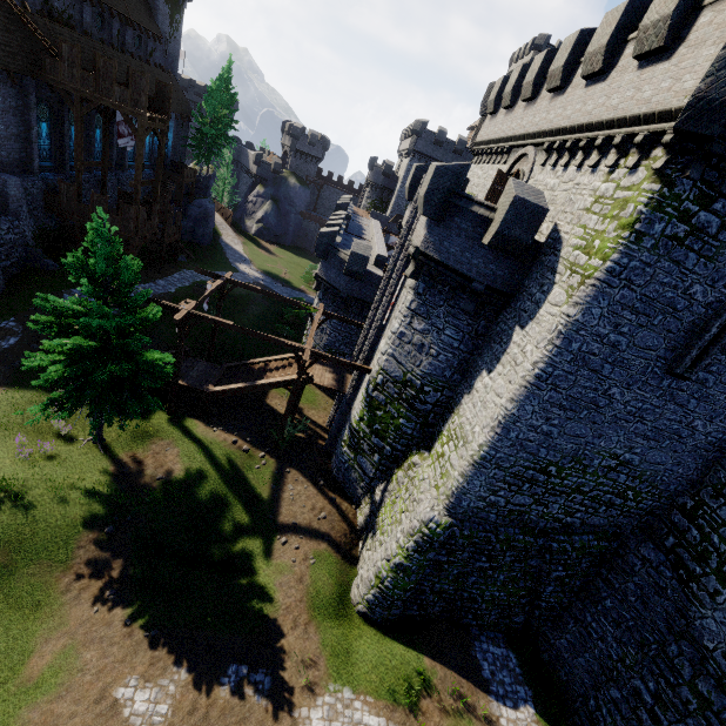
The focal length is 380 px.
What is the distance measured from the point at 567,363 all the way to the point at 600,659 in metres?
12.3

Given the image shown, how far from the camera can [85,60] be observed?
28.6 meters

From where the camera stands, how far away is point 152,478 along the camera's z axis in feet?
58.3

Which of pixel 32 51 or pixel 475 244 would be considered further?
pixel 32 51

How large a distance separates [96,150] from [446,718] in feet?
144

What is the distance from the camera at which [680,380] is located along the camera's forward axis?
11875 millimetres

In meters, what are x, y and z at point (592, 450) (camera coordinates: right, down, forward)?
(8.20, 3.13, 13.26)

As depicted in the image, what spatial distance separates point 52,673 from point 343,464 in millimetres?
13515

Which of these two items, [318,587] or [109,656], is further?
[318,587]

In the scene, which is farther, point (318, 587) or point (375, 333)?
point (375, 333)

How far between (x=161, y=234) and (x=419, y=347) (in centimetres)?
2689

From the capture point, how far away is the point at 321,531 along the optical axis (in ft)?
60.6

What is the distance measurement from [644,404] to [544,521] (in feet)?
19.7

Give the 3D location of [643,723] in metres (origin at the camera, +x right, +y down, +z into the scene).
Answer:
(9.55, 12.26, 12.51)

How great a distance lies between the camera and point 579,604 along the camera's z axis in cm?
1562

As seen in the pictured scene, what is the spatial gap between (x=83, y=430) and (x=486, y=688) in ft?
70.1

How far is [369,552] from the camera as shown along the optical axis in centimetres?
1740

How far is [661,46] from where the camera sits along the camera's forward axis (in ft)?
32.5

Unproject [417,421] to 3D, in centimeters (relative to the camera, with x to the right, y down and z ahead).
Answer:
(264, 281, 1803)

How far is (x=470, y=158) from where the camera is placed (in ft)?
174

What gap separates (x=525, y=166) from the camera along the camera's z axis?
17.6 m

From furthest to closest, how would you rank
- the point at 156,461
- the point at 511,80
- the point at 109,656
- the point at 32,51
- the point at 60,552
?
the point at 32,51
the point at 511,80
the point at 156,461
the point at 60,552
the point at 109,656

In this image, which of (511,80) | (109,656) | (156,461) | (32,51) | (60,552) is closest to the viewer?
(109,656)
